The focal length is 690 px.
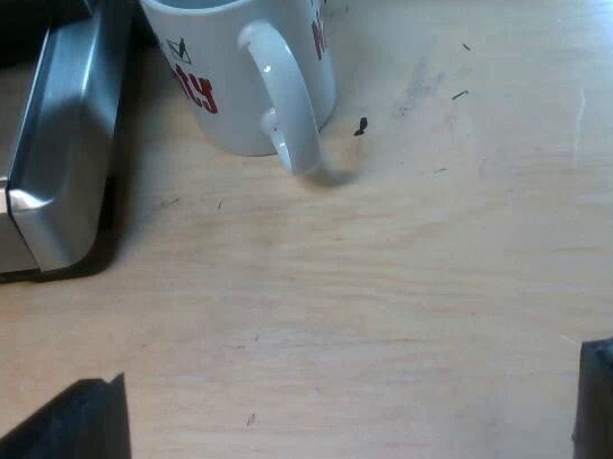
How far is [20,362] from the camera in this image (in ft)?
1.080

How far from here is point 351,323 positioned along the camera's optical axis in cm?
30.7

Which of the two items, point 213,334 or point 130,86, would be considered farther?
point 130,86

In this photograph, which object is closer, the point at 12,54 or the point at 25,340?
the point at 25,340

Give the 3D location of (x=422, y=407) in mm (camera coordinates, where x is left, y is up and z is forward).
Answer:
(-48, -73, 279)

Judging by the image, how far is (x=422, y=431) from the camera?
0.896 ft

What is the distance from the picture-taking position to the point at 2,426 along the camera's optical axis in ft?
1.023

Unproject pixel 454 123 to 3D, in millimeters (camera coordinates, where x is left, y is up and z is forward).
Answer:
(-78, 56, 363)

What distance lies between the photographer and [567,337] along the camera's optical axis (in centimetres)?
28.4

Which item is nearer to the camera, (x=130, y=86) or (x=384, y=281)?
(x=384, y=281)

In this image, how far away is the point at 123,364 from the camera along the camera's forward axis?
318mm

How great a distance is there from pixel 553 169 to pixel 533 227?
0.118 ft

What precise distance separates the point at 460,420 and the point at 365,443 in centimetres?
3.9

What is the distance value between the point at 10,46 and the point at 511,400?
1.003 ft

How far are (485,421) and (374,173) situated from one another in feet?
0.458

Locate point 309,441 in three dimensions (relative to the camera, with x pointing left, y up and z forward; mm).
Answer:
(-1, -87, 280)

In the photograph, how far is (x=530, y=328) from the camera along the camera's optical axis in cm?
29.0

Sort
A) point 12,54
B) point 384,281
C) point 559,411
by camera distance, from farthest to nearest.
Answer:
point 12,54
point 384,281
point 559,411

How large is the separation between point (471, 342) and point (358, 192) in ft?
0.326

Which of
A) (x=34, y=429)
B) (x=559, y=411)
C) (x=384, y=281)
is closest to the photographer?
(x=34, y=429)

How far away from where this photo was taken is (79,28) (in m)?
0.376

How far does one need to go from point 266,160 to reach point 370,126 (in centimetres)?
5.9

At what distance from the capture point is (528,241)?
1.030ft
